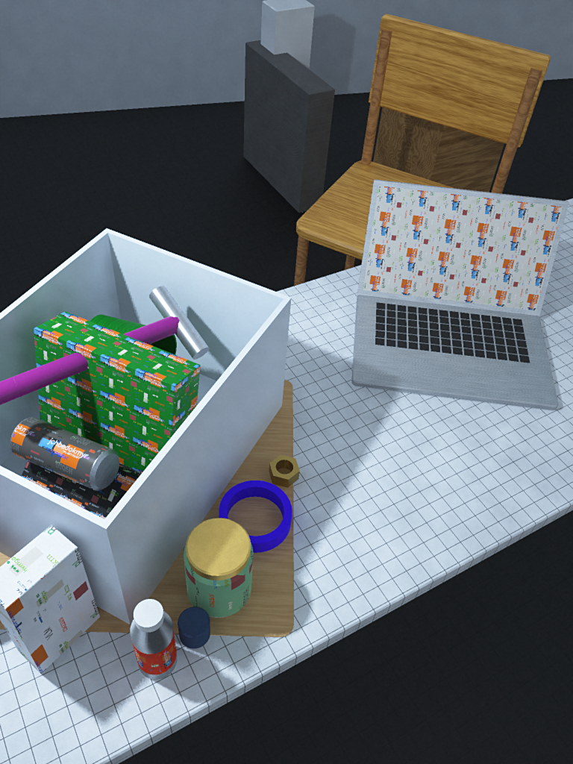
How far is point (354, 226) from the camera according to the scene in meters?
1.733

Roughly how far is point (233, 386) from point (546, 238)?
26.63 inches

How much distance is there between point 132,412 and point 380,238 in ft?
1.918

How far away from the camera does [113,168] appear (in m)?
2.712

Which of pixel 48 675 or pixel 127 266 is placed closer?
pixel 48 675

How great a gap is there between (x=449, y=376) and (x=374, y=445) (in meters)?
0.195

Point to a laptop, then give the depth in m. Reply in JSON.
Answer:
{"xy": [456, 294], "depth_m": 1.234}

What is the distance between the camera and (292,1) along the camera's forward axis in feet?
7.866

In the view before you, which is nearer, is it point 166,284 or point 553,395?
point 166,284

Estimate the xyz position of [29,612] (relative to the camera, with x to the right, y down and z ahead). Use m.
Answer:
(-0.259, 0.232, 0.684)

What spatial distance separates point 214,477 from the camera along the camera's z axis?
0.896 meters

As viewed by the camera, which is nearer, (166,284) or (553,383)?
(166,284)

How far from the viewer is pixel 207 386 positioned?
1.080m

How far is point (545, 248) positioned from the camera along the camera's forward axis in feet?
3.909

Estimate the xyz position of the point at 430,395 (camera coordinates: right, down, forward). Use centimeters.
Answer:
(23.4, 2.1, 110.1)

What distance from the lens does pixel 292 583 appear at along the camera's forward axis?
2.836ft

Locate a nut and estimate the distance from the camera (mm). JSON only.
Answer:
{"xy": [283, 464], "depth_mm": 978}

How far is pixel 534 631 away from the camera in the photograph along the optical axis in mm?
1510

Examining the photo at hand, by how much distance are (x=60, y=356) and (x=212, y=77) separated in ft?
8.487
